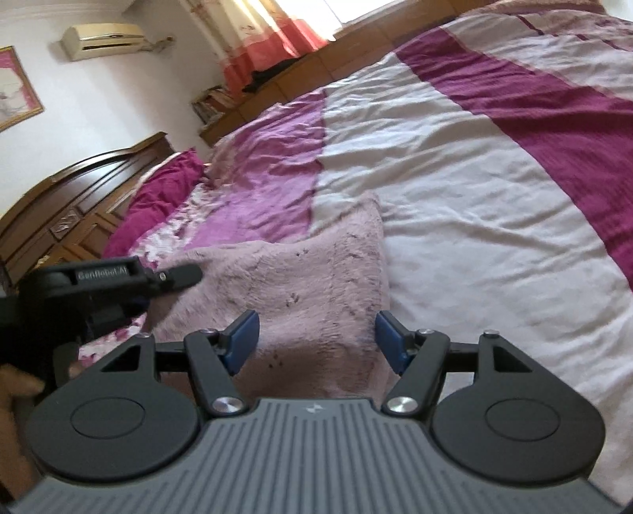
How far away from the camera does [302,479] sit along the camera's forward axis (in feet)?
0.12

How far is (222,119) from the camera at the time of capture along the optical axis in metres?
2.24

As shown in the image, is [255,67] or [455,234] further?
[255,67]

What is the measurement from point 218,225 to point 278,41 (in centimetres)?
207.4

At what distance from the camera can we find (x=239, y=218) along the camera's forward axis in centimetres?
62.5

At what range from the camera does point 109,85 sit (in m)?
1.48

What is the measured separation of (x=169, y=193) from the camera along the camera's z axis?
3.523ft

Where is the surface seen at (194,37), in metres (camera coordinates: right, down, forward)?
(-1.132, -1.947, 2.068)

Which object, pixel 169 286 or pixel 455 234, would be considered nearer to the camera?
pixel 169 286

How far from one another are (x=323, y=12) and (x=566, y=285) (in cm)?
285.7

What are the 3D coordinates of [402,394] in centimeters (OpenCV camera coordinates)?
(2.0, 3.4, 6.0)

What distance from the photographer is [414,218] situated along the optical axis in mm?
277

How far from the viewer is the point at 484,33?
1.815 feet

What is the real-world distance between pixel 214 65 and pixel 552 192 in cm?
283.1

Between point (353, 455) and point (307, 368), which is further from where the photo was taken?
point (307, 368)

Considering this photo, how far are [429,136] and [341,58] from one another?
1952mm

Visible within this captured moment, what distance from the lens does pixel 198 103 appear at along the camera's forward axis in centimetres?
233.8
